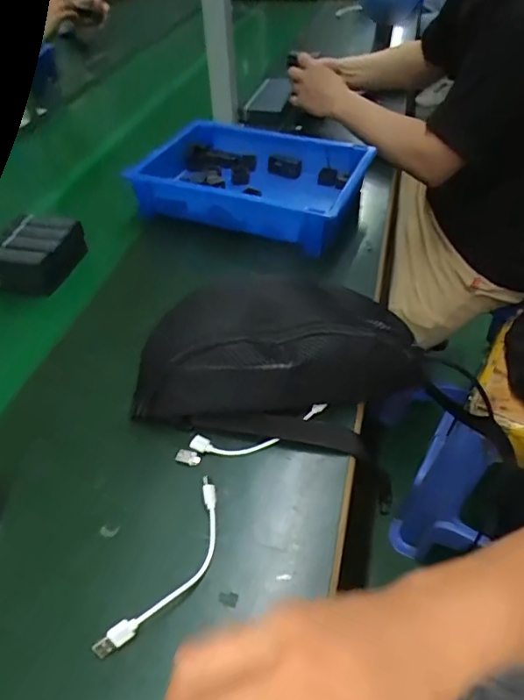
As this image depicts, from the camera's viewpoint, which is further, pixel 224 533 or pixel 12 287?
pixel 12 287

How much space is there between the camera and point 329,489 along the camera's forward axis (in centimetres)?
42.4

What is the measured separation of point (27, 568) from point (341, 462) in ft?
0.877

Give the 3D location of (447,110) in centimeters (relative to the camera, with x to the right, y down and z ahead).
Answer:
(25.2, -32.6, 67.2)

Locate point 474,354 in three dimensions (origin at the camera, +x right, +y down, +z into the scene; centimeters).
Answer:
(58.0, 1.3, 134.8)

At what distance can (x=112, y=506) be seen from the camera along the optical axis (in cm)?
41.7

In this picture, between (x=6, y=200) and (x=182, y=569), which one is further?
(x=6, y=200)

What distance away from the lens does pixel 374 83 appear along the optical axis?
104.3 cm

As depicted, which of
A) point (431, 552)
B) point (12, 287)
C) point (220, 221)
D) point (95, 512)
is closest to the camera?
point (95, 512)

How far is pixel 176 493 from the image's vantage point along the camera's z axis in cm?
41.9

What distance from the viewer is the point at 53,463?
0.478 meters

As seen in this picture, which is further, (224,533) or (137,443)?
(137,443)

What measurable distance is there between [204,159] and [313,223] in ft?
0.879

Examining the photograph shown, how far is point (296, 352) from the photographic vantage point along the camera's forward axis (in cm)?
43.5

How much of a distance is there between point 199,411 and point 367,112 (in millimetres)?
624

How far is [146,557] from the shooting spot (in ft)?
1.260

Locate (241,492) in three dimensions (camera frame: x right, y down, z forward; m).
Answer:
(-0.017, 0.121, 0.420)

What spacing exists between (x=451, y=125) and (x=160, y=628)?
0.715 m

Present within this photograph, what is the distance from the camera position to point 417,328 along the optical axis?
96.6cm

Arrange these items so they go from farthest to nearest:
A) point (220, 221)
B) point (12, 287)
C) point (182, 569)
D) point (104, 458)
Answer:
point (220, 221) → point (12, 287) → point (104, 458) → point (182, 569)

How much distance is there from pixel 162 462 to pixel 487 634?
280mm

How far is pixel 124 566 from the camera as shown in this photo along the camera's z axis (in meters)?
0.380

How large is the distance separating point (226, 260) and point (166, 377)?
9.06 inches
